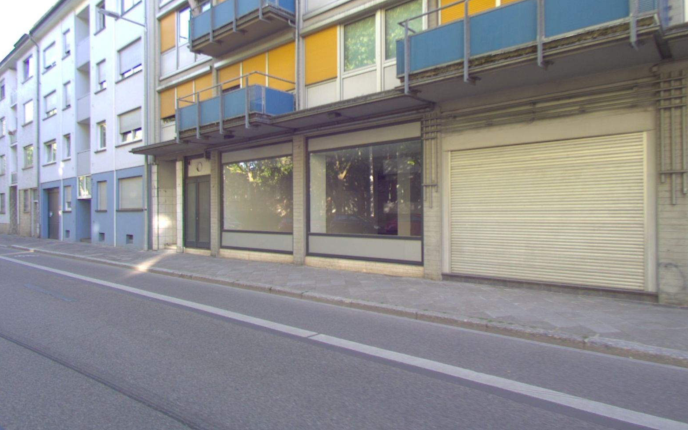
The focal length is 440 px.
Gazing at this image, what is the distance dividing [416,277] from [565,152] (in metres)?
3.72

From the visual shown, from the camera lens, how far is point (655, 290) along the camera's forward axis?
22.3 feet

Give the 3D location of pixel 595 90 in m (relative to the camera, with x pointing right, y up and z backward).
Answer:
(4.04, 1.95, -7.15)

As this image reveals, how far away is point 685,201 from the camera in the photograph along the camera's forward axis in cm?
645

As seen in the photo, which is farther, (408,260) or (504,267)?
(408,260)

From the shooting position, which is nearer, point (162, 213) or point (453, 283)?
point (453, 283)

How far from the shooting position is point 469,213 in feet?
28.6

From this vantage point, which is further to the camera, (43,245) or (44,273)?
(43,245)

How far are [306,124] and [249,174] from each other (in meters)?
4.98

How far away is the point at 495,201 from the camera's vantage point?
27.5 ft

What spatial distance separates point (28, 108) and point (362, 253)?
29.5 metres

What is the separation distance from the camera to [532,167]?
7.91 metres

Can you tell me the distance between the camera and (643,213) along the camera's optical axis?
6884mm

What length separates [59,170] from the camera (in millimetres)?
24445

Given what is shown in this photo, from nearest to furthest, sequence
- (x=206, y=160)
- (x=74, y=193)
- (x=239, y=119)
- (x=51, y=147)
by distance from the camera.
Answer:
1. (x=239, y=119)
2. (x=206, y=160)
3. (x=74, y=193)
4. (x=51, y=147)

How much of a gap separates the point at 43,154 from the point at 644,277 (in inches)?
1206

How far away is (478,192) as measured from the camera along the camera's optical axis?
28.3 ft

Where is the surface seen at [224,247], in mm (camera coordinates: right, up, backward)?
(-3839, -991, -14071)

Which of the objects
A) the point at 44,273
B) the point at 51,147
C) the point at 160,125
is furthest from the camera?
the point at 51,147

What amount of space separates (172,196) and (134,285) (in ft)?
25.2

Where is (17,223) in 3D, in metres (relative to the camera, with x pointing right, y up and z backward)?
(-22.82, -0.60, -30.34)

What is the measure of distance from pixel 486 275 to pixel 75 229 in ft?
72.7

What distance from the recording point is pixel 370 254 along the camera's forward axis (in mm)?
10302
